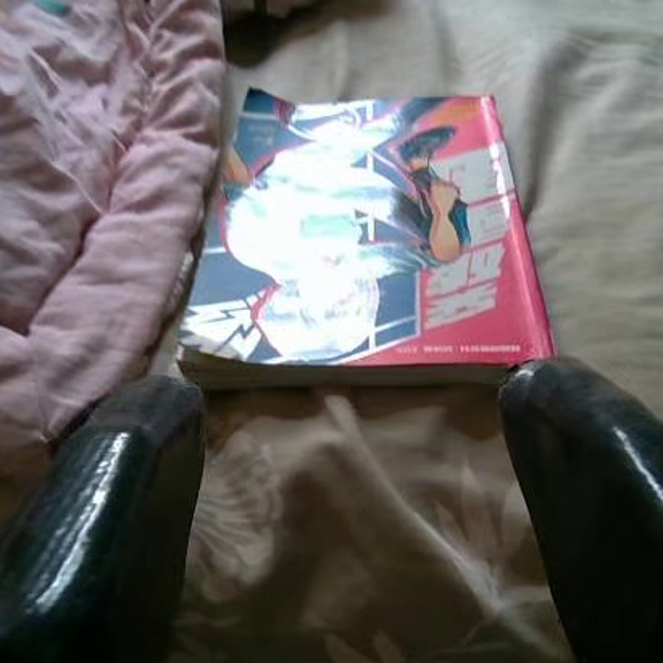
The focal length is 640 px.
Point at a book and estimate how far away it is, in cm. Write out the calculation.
Location: (370, 242)
Edge pixels: (207, 239), (525, 231)
Apparent span = sqrt((525 - 207)^2 + (239 - 231)^2) = 318 px
Physical span: about 14.8 cm
Depth = focal length * physical span / apparent span = 640 * 14.8 / 318 = 29.8 cm
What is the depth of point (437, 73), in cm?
41.0
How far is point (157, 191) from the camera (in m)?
0.33
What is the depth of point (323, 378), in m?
0.26
